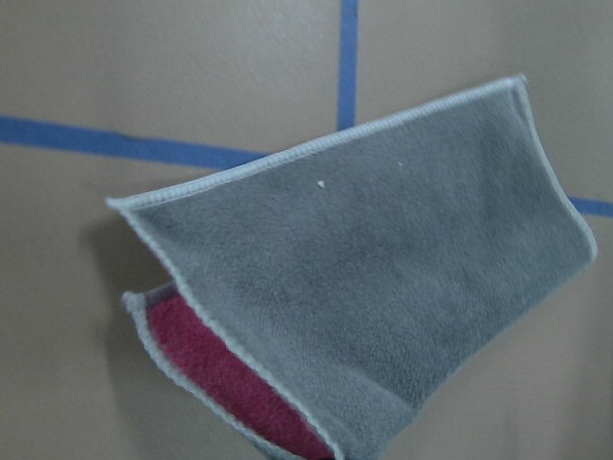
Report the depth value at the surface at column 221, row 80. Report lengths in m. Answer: Looks like 0.207 metres.
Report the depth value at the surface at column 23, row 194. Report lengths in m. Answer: Looks like 0.173 metres.
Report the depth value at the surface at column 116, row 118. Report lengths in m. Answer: Looks like 0.187 metres.
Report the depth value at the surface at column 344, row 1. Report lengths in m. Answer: Looks like 0.234 metres.
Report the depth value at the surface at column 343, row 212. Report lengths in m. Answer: Looks like 0.223 metres.
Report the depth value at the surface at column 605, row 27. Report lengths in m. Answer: Looks like 0.325 metres.
